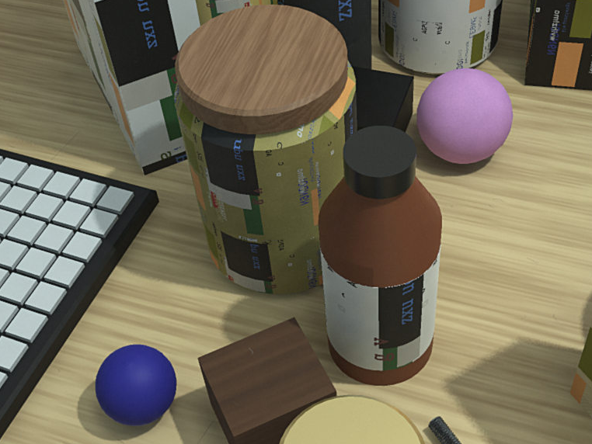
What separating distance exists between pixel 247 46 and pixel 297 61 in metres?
0.027

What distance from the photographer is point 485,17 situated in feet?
1.898

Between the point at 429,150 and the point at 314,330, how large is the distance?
15.0 centimetres

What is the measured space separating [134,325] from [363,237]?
17.0 centimetres

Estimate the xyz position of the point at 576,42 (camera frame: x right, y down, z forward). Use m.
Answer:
(0.175, -0.112, 0.562)

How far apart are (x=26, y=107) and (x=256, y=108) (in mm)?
280

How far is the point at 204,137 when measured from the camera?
1.364 ft

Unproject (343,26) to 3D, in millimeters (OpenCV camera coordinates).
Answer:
(29, -122, 561)

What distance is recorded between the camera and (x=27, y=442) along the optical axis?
0.450 meters

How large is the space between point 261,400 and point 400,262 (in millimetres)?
91

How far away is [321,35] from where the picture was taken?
428mm

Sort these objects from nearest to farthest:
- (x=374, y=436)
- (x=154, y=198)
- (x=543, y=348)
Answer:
(x=374, y=436)
(x=543, y=348)
(x=154, y=198)

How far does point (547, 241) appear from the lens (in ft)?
1.672

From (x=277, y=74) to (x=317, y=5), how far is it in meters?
0.151

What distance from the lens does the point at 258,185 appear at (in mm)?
426

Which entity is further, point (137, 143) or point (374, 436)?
point (137, 143)

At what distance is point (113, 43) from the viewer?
49.0cm

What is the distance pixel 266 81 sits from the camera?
0.409m

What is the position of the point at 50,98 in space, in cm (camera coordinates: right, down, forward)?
(-17.1, -8.6, 62.4)

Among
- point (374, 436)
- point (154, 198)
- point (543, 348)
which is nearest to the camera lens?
point (374, 436)

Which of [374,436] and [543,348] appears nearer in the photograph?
[374,436]

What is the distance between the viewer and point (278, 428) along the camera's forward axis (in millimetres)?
407

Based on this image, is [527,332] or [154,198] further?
[154,198]
